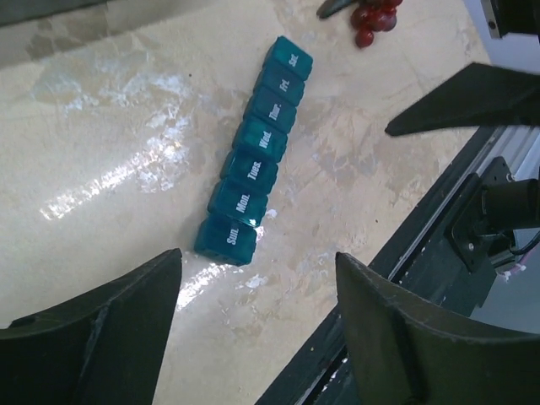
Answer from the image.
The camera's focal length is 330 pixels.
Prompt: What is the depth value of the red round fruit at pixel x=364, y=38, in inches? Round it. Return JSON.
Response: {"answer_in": 14}

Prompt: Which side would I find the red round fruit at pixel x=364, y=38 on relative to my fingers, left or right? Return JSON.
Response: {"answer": "right"}

